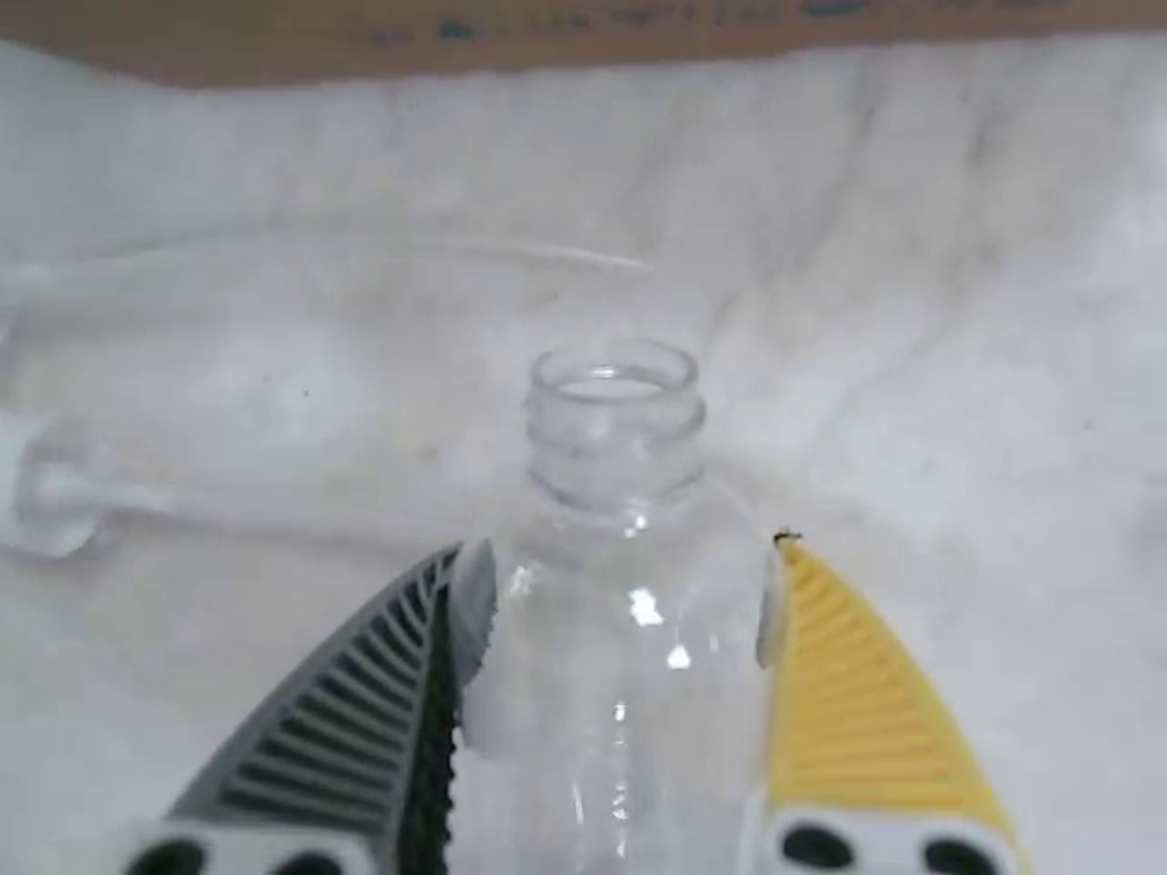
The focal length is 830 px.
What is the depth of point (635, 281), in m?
0.126
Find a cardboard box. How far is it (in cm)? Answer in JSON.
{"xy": [314, 37], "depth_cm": 10.5}
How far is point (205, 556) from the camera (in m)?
0.142
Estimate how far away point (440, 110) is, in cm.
12.0
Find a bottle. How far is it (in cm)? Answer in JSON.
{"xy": [609, 755], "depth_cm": 10.5}
